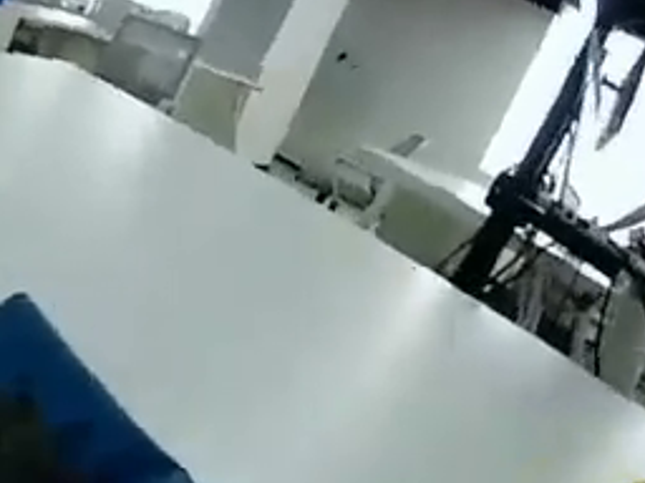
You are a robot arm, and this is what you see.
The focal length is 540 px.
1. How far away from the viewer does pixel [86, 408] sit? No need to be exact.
~17 cm
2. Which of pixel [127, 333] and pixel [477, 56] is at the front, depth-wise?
Pixel [127, 333]
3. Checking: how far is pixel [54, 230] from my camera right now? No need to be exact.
~30 cm
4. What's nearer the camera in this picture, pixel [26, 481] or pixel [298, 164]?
Pixel [26, 481]
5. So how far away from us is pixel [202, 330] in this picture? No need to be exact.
~27 cm
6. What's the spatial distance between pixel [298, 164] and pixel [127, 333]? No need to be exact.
~515 cm
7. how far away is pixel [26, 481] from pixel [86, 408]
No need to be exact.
~4 cm
